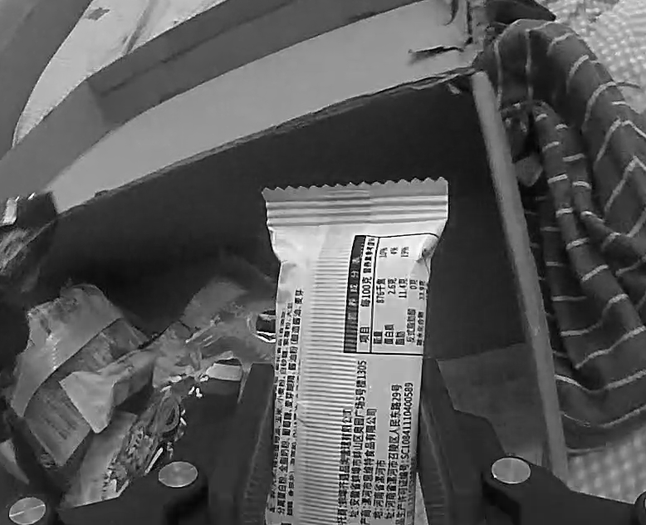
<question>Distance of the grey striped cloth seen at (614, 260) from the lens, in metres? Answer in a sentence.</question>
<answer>From the viewpoint of this photo, the grey striped cloth seen at (614, 260) is 0.187 meters away.</answer>
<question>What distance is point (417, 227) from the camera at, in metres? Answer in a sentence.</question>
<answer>Point (417, 227) has a depth from the camera of 0.117 meters.</answer>
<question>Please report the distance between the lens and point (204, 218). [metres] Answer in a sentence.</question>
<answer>In camera coordinates, point (204, 218) has a depth of 0.237 meters.</answer>
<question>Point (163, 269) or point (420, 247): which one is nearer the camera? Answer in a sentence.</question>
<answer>Weighing point (163, 269) against point (420, 247) for camera distance, the nearer is point (420, 247).</answer>
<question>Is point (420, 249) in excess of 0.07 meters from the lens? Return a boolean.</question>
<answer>true</answer>
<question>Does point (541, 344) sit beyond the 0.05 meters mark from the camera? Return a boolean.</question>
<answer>true</answer>
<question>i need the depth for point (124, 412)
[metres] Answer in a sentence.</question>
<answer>The depth of point (124, 412) is 0.234 meters.</answer>
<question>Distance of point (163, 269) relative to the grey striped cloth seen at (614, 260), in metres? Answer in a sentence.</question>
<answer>A string stretched from the grey striped cloth seen at (614, 260) to point (163, 269) would measure 0.245 meters.</answer>
